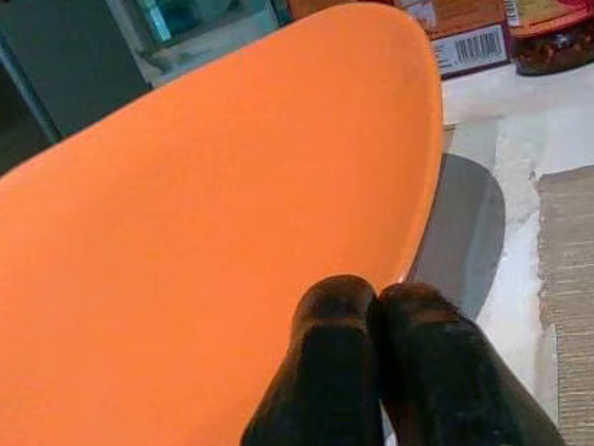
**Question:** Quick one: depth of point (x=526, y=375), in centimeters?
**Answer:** 12.9cm

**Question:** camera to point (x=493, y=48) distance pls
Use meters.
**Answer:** 0.399m

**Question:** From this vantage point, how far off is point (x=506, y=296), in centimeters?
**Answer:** 15.9cm

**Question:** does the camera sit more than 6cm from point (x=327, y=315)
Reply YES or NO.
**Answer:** YES

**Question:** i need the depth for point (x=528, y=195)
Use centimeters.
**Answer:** 20.9cm

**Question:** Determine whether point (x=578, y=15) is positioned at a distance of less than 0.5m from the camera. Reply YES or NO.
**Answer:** YES

